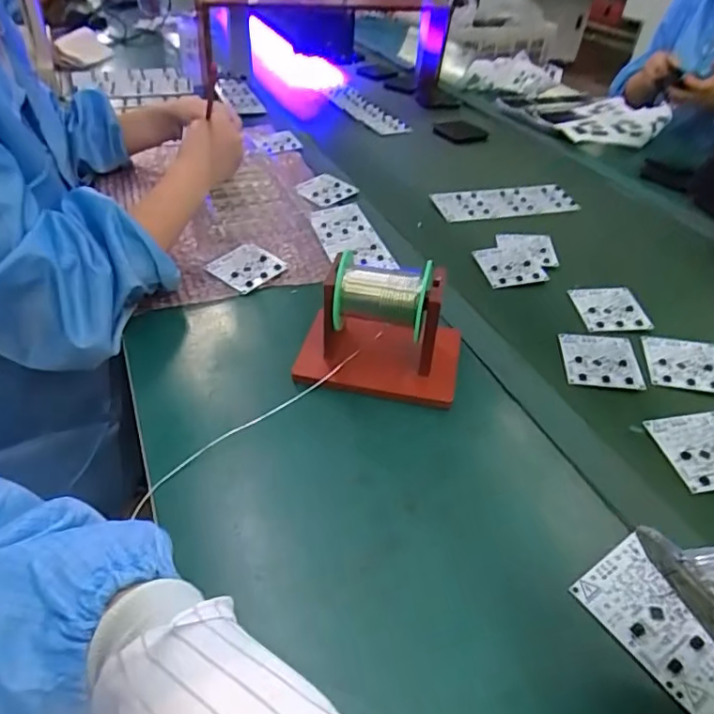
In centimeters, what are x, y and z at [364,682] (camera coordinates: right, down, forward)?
(0.4, 18.4, 31.1)

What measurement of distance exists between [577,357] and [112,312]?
44.6 centimetres

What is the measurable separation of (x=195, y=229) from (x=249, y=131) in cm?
41.7

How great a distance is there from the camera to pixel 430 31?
1.265 m

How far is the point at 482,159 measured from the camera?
3.336 ft

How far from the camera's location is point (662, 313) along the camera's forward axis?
2.438 feet

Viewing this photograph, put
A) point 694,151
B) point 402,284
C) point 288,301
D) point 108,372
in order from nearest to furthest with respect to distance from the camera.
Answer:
point 402,284 < point 288,301 < point 108,372 < point 694,151

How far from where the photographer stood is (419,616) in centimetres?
33.4

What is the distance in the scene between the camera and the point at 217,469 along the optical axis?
1.327 ft

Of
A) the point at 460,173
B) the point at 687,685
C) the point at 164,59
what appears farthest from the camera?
the point at 164,59

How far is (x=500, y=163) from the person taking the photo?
101.0 cm

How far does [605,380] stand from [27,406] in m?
0.634

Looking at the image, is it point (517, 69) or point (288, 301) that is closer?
point (288, 301)

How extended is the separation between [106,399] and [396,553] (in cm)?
46.5

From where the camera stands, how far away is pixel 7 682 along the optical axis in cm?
21.1

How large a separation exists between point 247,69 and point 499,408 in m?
0.975

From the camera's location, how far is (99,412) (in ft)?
2.244

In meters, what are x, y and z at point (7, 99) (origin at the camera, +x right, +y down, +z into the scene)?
(-0.317, -0.234, 0.499)

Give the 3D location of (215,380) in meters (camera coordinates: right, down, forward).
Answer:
(-0.124, 0.020, 0.484)

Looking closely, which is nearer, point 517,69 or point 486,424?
point 486,424

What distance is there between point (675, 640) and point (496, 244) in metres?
0.481

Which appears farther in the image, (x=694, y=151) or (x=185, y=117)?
(x=694, y=151)

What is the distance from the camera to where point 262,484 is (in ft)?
1.295
